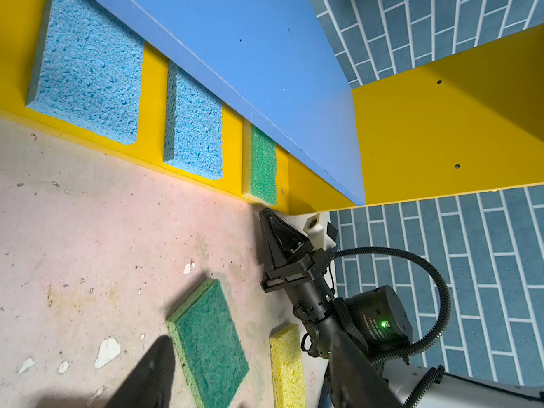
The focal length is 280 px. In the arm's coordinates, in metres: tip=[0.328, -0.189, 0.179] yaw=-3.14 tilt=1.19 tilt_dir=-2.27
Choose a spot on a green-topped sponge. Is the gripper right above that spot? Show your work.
Green-topped sponge: pixel (200, 325)
Where the gripper would land: (23, 320)
Gap right in the image ≈ 0.147 m
Gap up in the image ≈ -0.016 m
Image right, in the arm's axes = (cos(yaw), sin(yaw)) = (cos(-3.14), sin(-3.14)) = (-1.000, -0.002)
Image up, in the arm's axes = (-sin(yaw), cos(yaw)) = (0.002, -1.000)
Move = gap right × image right + gap up × image up = 0.147 × (-1.000, -0.002) + (-0.016) × (0.002, -1.000) = (-0.147, 0.016) m
Target = tip + move = (0.328, -0.189) + (-0.147, 0.016) = (0.181, -0.173) m
Length of the move = √((-0.147)² + 0.016²) = 0.148 m
Lined up (within 0.02 m)? 0.148 ≥ 0.02, so no
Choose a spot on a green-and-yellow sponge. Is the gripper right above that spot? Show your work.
Green-and-yellow sponge: pixel (258, 173)
Where the gripper would land: (23, 320)
Gap right in the image ≈ 0.238 m
Gap up in the image ≈ 0.162 m
Image right, in the arm's axes = (cos(yaw), sin(yaw)) = (cos(-3.14), sin(-3.14)) = (-1.000, -0.002)
Image up, in the arm's axes = (-sin(yaw), cos(yaw)) = (0.002, -1.000)
Move = gap right × image right + gap up × image up = 0.238 × (-1.000, -0.002) + 0.162 × (0.002, -1.000) = (-0.238, -0.162) m
Target = tip + move = (0.328, -0.189) + (-0.238, -0.162) = (0.090, -0.351) m
Length of the move = √((-0.238)² + (-0.162)²) = 0.288 m
Lined up (within 0.02 m)? 0.288 ≥ 0.02, so no
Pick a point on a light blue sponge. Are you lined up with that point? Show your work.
Light blue sponge: pixel (85, 85)
Where the gripper would land: (23, 320)
Gap right in the image ≈ -0.005 m, after correcting for the viewing angle (in raw pixels, the point is right of the landing spot)
Gap up in the image ≈ 0.152 m
Image right, in the arm's axes = (cos(yaw), sin(yaw)) = (cos(-3.14), sin(-3.14)) = (-1.000, -0.002)
Image up, in the arm's axes = (-sin(yaw), cos(yaw)) = (0.002, -1.000)
Move = gap right × image right + gap up × image up = -0.005 × (-1.000, -0.002) + 0.152 × (0.002, -1.000) = (0.005, -0.152) m
Target = tip + move = (0.328, -0.189) + (0.005, -0.152) = (0.333, -0.341) m
Length of the move = √(0.005² + (-0.152)²) = 0.152 m
Lined up (within 0.02 m)? 0.152 ≥ 0.02, so no
